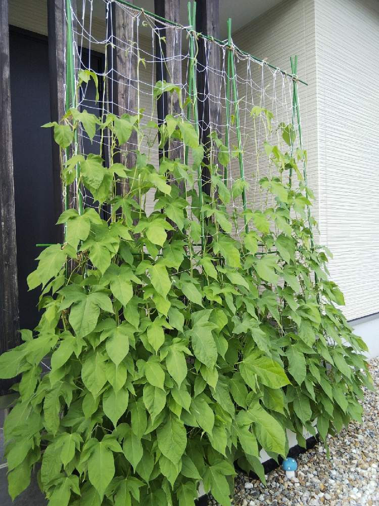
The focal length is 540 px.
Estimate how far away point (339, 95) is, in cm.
335.5
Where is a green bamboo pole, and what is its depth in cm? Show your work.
Position in the image: (299, 132)
Edges: (291, 57), (320, 304)
Size in pixels = √((320 − 291)² + (304 − 57)²) = 249 px
Physical size ≈ 124.0 cm
Distance = focal length × physical size / size in pixels = 540 × 124.0 / 249 = 268.9 cm
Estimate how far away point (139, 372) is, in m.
1.770
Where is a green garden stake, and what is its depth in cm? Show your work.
Position in the image: (236, 119)
Edges: (229, 19), (247, 232)
Size in pixels = √((247 − 229)² + (232 − 19)²) = 214 px
Physical size ≈ 93.0 cm
Distance = focal length × physical size / size in pixels = 540 × 93.0 / 214 = 234.7 cm
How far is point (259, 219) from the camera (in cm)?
217.6
